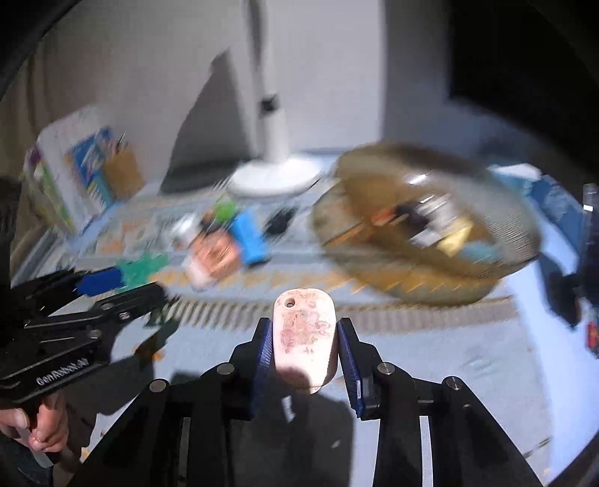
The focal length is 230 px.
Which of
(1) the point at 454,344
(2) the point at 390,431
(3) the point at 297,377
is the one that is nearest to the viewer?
(2) the point at 390,431

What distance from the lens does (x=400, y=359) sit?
159 millimetres

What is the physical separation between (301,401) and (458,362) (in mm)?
131

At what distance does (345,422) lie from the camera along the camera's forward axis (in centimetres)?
13.1

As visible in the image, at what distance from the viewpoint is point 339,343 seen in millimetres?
111

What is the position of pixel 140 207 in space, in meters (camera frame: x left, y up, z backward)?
(0.344, 0.123, -0.395)

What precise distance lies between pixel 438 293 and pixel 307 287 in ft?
0.428

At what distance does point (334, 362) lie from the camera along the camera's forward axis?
0.360ft

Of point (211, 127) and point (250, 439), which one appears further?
point (211, 127)

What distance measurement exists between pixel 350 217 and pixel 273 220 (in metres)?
0.098

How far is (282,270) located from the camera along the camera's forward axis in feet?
0.777

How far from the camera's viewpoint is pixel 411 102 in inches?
12.96

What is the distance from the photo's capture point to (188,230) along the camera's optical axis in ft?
0.889

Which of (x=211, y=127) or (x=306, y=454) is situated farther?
(x=211, y=127)

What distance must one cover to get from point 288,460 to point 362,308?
139 mm

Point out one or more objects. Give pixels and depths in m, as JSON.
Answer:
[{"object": "flat pink oval tag", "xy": [304, 339], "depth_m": 0.113}]

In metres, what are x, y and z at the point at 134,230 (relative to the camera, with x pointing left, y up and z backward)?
(0.300, 0.063, -0.333)

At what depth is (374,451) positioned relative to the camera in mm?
113
